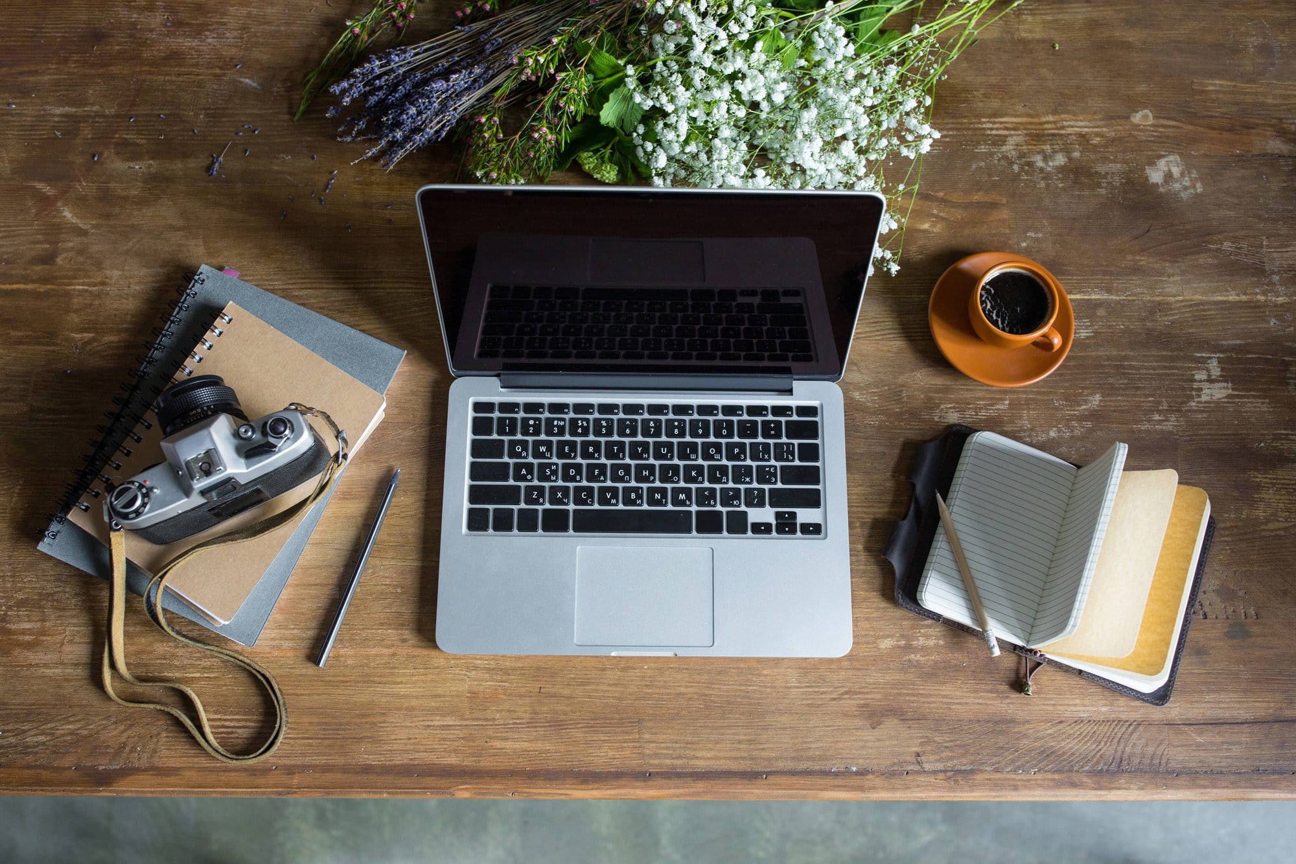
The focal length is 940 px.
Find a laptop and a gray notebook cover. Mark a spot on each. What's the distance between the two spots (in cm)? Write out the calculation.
Laptop: at (647, 419), depth ≈ 71.7 cm
Gray notebook cover: at (161, 371), depth ≈ 72.2 cm
Difference across the image ≈ 37.7 cm
Depth difference = 72.2 - 71.7 = 0.5 cm
Distance = √(difference across the image² + depth difference²) = √(37.7² + 0.5²) = 37.7 cm
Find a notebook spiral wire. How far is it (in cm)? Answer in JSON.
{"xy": [135, 404], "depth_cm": 71.5}
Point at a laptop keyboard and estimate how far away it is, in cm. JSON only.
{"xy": [645, 467], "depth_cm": 71.1}
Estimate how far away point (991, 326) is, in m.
0.71
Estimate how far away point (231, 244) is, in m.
0.76
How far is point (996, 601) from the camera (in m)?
0.69
